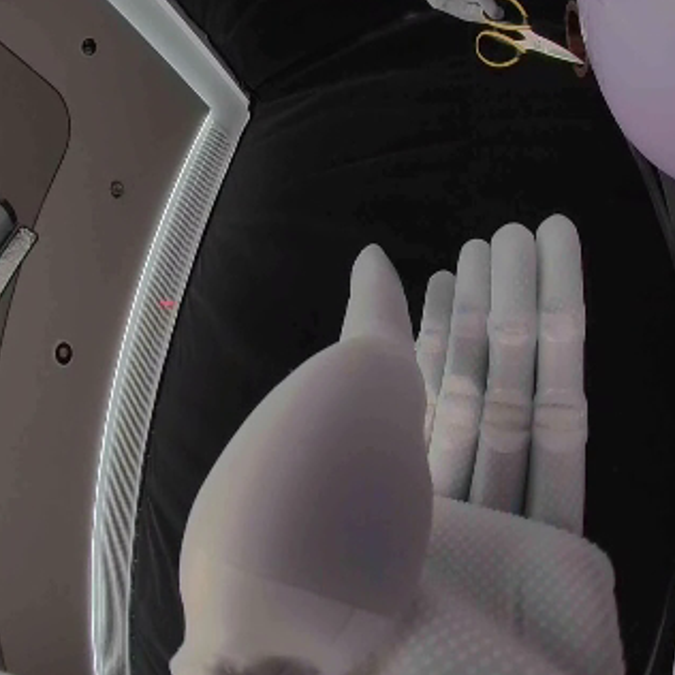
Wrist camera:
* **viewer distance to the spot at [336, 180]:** 990 millimetres
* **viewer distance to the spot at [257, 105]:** 1583 millimetres
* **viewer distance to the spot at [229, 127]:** 1492 millimetres
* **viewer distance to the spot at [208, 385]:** 1079 millimetres
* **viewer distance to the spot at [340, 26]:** 1092 millimetres
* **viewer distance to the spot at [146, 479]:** 1221 millimetres
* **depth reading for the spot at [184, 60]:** 1169 millimetres
